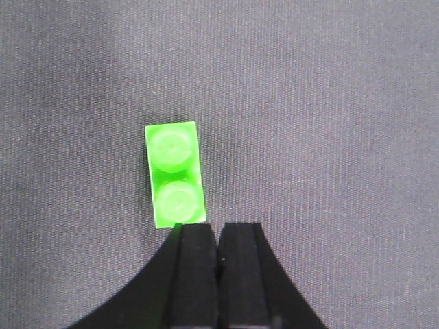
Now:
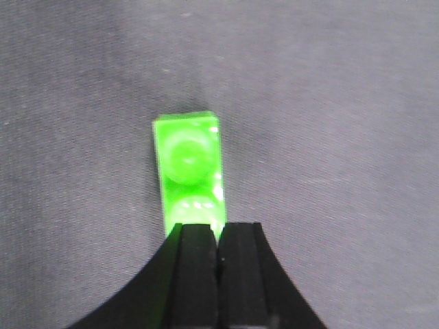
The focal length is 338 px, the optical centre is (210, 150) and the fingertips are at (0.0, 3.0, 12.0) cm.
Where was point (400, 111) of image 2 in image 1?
[349, 122]
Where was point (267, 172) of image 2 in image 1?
[241, 175]
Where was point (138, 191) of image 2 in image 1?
[130, 196]
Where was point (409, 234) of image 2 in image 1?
[370, 228]
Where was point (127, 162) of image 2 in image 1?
[121, 170]
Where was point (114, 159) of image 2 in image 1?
[109, 167]
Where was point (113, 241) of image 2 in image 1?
[107, 243]
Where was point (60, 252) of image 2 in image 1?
[58, 255]
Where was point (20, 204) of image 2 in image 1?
[25, 210]
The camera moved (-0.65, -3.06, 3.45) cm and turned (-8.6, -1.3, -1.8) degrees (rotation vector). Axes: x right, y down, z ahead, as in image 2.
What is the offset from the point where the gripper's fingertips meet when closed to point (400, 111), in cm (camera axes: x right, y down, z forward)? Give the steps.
In image 1: (349, 122)
Lens distortion: small
Corrected for the turn = (349, 122) rotated by (8.6, 1.3, 1.8) degrees = (363, 74)
Parallax in x = 363 - 400 = -37 px
Pixels from centre = 363 - 210 = 153 px
Depth = (focal length × move right - pixels from centre × move ahead) / parallax = (338 × (-0.65) - 153 × 3.45) / (-37) = (-219.7 - 527.85) / (-37) = -747.55 / (-37) = 20.2 cm
Right of the camera = (x - centre x) × depth / focal length = (400 - 210) × 20.2 / 338 = 11.4 cm
Down from the camera = (y - centre y) × depth / focal length = (111 - 150) × 20.2 / 338 = -2.3 cm
From the fingertips = (right, down, depth) - fingertips = (11.4, -2.3, 20.2) - (0.0, 3.0, 12.0) = (11.4, -5.3, 8.2) cm
Between the fingers? no
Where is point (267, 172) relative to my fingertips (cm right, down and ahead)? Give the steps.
In image 1: (241, 175)
Lens distortion: small
Corrected for the turn = (241, 175) rotated by (8.6, 1.3, 1.8) degrees = (249, 125)
Parallax in y = 125 - 172 = -47 px
Pixels from centre = 125 - 150 = -25 px
Depth = (focal length × move down - pixels from centre × move ahead) / parallax = (338 × (-3.06) - (-25) × 3.45) / (-47) = (-1034.28 - (-86.25)) / (-47) = -948.03 / (-47) = 20.2 cm
Right of the camera = (x - centre x) × depth / focal length = (267 - 210) × 20.2 / 338 = 3.4 cm
Down from the camera = (y - centre y) × depth / focal length = (172 - 150) × 20.2 / 338 = 1.3 cm
From the fingertips = (right, down, depth) - fingertips = (3.4, 1.3, 20.2) - (0.0, 3.0, 12.0) = (3.4, -1.7, 8.2) cm
Between the fingers? no
